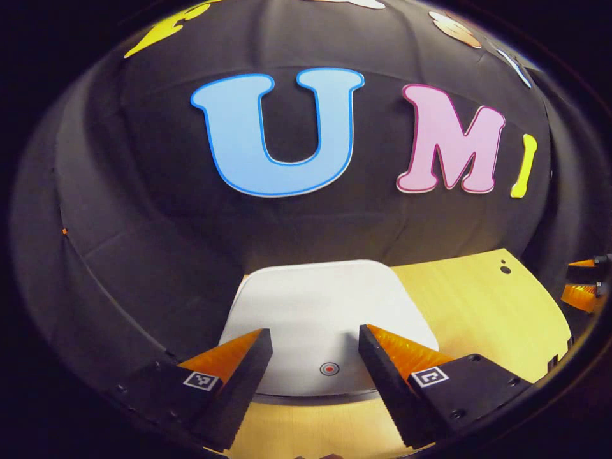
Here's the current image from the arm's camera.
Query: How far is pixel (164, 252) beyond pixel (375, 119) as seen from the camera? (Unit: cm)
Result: 16.5
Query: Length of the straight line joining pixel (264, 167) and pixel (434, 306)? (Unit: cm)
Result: 63.2
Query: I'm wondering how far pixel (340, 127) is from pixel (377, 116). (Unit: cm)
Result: 8.8
